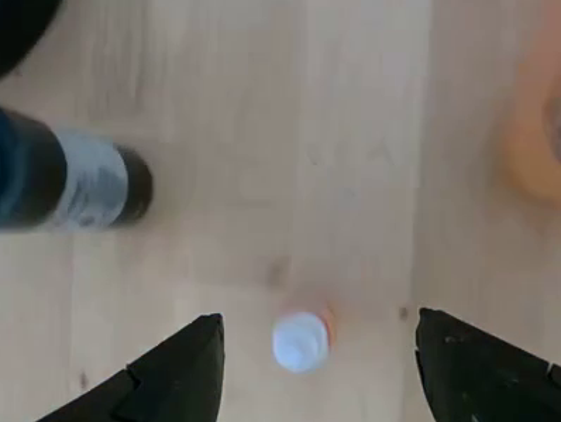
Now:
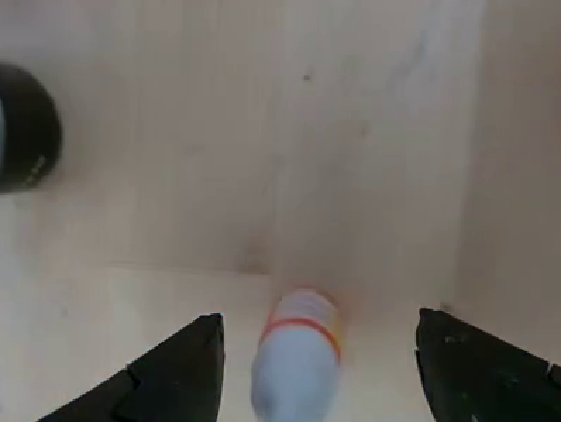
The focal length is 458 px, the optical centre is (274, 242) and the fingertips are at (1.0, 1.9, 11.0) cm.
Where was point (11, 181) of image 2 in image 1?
[126, 217]
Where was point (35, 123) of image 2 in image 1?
[140, 182]
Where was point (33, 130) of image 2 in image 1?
[139, 186]
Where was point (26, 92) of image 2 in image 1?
[137, 164]
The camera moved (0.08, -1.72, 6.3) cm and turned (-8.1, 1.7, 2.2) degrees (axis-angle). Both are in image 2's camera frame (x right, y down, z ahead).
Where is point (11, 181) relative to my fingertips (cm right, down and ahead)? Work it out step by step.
In image 1: (126, 217)
Lens distortion: small
Corrected for the turn = (126, 217) rotated by (8.1, -1.7, -2.2) degrees = (106, 157)
Parallax in x = 106 - 11 = 95 px
Pixels from centre = 106 - 274 = -168 px
Depth = (focal length * move right - pixels from centre * move ahead) / parallax = (458 * 0.08 - (-168) * 6.3) / 95 = (36.64 - (-1058.4)) / 95 = 1095.04 / 95 = 11.5 cm
Right of the camera = (x - centre x) * depth / focal length = (11 - 274) * 11.5 / 458 = -6.6 cm
Down from the camera = (y - centre y) * depth / focal length = (181 - 242) * 11.5 / 458 = -1.5 cm
From the fingertips = (right, down, depth) - fingertips = (-6.6, -1.5, 11.5) - (1.0, 1.9, 11.0) = (-7.6, -3.4, 0.5) cm
Between the fingers? no
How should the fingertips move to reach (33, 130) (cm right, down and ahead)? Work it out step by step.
In image 1: (139, 186)
Lens distortion: small
Corrected for the turn = (139, 186) rotated by (8.1, -1.7, -2.2) degrees = (117, 124)
Parallax in x = 117 - 33 = 84 px
Pixels from centre = 117 - 274 = -157 px
Depth = (focal length * move right - pixels from centre * move ahead) / parallax = (458 * 0.08 - (-157) * 6.3) / 84 = (36.64 - (-989.1)) / 84 = 1025.74 / 84 = 12.2 cm
Right of the camera = (x - centre x) * depth / focal length = (33 - 274) * 12.2 / 458 = -6.4 cm
Down from the camera = (y - centre y) * depth / focal length = (130 - 242) * 12.2 / 458 = -3.0 cm
From the fingertips = (right, down, depth) - fingertips = (-6.4, -3.0, 12.2) - (1.0, 1.9, 11.0) = (-7.4, -4.9, 1.2) cm
Between the fingers? no
